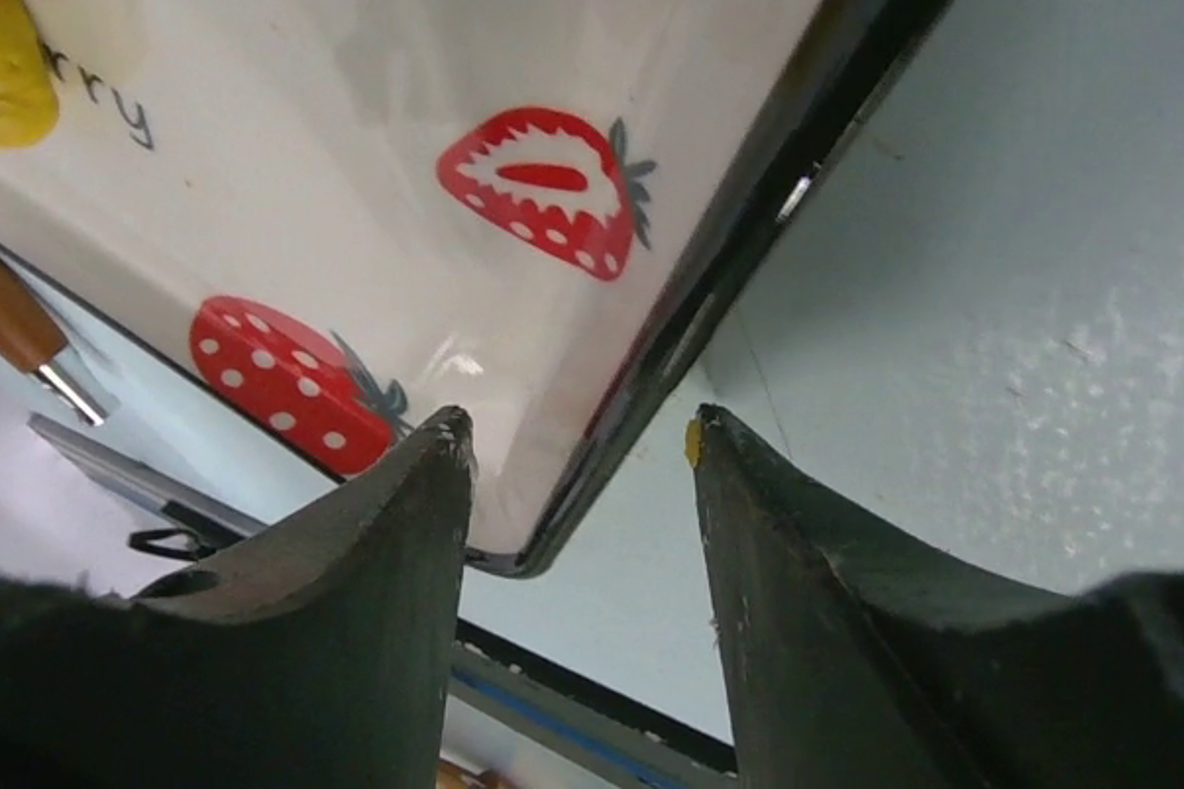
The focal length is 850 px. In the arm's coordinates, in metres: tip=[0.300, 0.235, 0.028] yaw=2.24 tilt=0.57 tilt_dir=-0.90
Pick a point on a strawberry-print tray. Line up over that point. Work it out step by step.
Strawberry-print tray: at (415, 57)
Where the gripper would land: (617, 373)
Gap right in the picture ~ -0.036 m
Gap up in the picture ~ 0.055 m
Picture right, in the arm's axes = (cos(yaw), sin(yaw)) = (cos(2.24), sin(2.24)) = (-0.620, 0.784)
Picture up, in the arm's axes = (-sin(yaw), cos(yaw)) = (-0.784, -0.620)
Move = gap right * picture right + gap up * picture up = -0.036 * (-0.620, 0.784) + 0.055 * (-0.784, -0.620) = (-0.021, -0.062) m
Goal = tip + move = (0.300, 0.235) + (-0.021, -0.062) = (0.279, 0.173) m
Distance to move = sqrt((-0.021)**2 + (-0.062)**2) = 0.065 m
Lined up before the move (within 0.02 m)? 0.065 >= 0.02, so no
